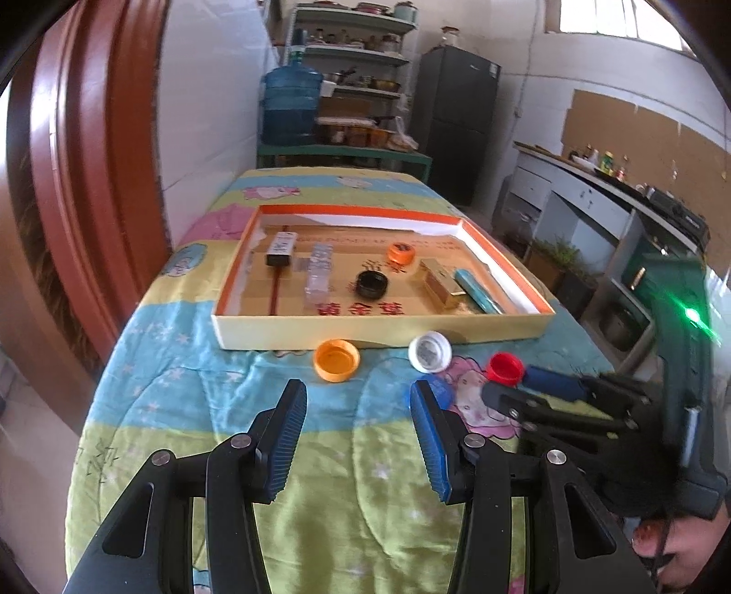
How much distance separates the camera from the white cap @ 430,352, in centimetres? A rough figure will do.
Depth: 20 centimetres.
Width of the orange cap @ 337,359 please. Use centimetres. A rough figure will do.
I'd say 3 centimetres.
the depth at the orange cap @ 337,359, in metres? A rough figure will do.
0.20 metres, roughly.
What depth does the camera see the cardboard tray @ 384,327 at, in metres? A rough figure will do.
Roughly 0.20 metres.
